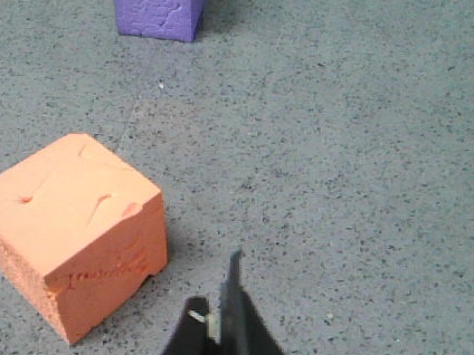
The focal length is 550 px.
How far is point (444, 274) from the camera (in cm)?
28.7
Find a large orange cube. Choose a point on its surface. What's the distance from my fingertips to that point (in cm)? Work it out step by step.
Where the fingertips would meet: at (222, 337), depth ≈ 11.7 cm
Large orange cube: at (69, 221), depth ≈ 23.1 cm
Ahead = object depth - fingertip depth = 23.1 - 11.7 = 11.4 cm
Right of the fingertips ≈ -6.1 cm
Down from the fingertips ≈ -1.7 cm
Total distance = √(ahead² + right² + down²) = √(11.4² + (-6.1)² + (-1.7)²) = 13.0 cm
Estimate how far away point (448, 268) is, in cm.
28.9
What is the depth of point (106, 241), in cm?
23.3
